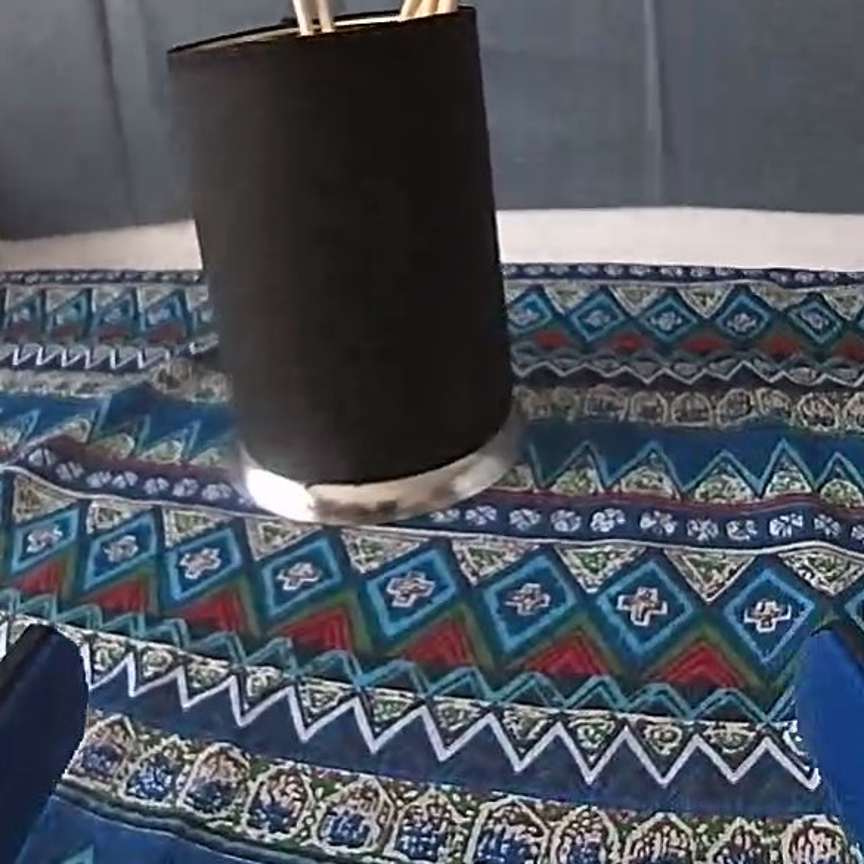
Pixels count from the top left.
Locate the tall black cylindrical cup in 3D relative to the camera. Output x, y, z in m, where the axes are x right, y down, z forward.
(-0.028, -0.069, 0.270)

